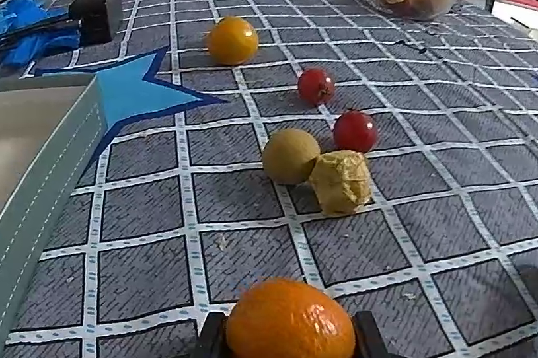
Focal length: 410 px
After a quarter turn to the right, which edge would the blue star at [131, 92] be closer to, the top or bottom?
Top.
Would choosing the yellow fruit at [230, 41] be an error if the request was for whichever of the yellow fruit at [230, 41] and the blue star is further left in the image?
Yes.
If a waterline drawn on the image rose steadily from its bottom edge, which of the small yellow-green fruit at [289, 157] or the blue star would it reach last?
The blue star.
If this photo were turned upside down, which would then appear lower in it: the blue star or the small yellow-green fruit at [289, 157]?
The blue star.
